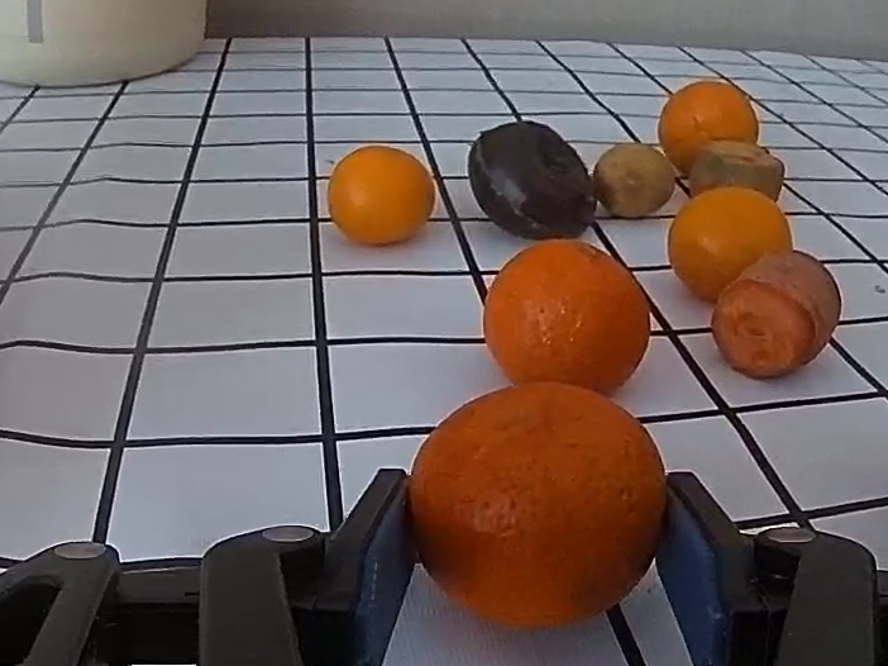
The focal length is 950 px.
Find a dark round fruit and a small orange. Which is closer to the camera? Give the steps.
Dark round fruit: at (528, 176), depth ~ 29.8 cm
Small orange: at (563, 313), depth ~ 21.3 cm
Depths: 21.3 < 29.8
Closer: small orange
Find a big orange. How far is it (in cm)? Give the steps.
Location: (725, 228)
Edge pixels: (673, 270), (771, 201)
Size in pixels = sqrt((771 - 673)**2 + (270 - 201)**2) = 120 px
Physical size ~ 3.6 cm
Distance = focal length * physical size / size in pixels = 950 * 3.6 / 120 = 28.5 cm
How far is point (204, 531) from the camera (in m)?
0.171
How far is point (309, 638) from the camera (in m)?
0.099
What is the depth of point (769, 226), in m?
0.271
